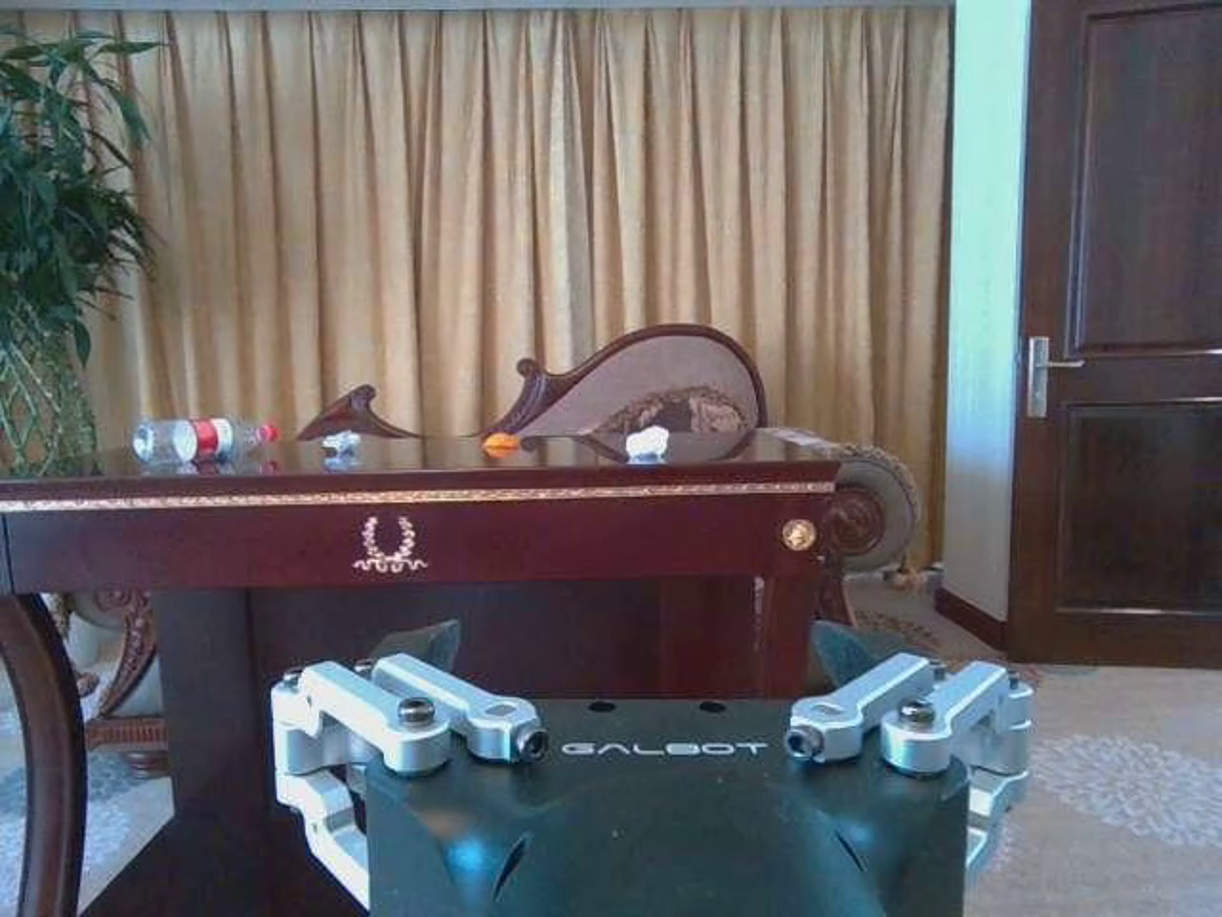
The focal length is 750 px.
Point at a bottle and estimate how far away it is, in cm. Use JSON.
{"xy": [214, 438], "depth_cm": 111.4}
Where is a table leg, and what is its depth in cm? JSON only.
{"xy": [41, 673], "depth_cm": 100.9}
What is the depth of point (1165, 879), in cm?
134.3
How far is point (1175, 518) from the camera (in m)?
2.20
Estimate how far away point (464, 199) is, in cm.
300.7
